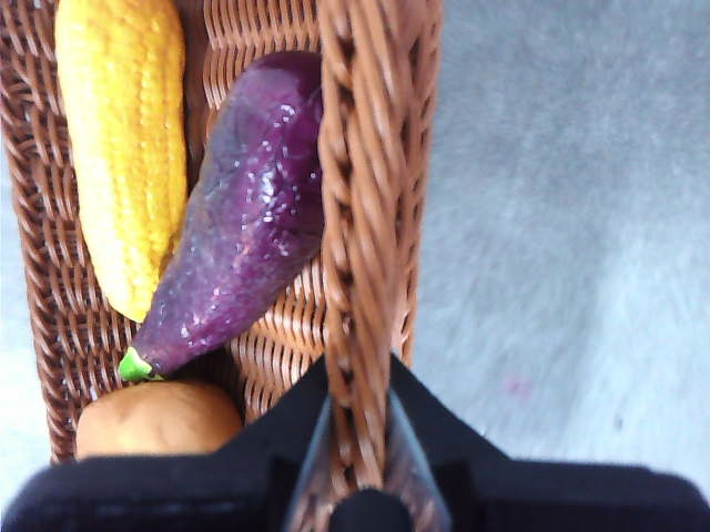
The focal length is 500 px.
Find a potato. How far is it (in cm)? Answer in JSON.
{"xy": [156, 419], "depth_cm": 19.1}
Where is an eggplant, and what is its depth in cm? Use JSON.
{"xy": [239, 222], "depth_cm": 13.5}
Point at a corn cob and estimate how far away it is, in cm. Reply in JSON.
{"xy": [120, 145], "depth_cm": 18.1}
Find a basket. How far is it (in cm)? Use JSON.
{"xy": [361, 222], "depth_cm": 9.7}
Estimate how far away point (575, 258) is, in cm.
17.5
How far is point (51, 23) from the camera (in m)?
0.203
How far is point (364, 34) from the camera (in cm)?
8.9
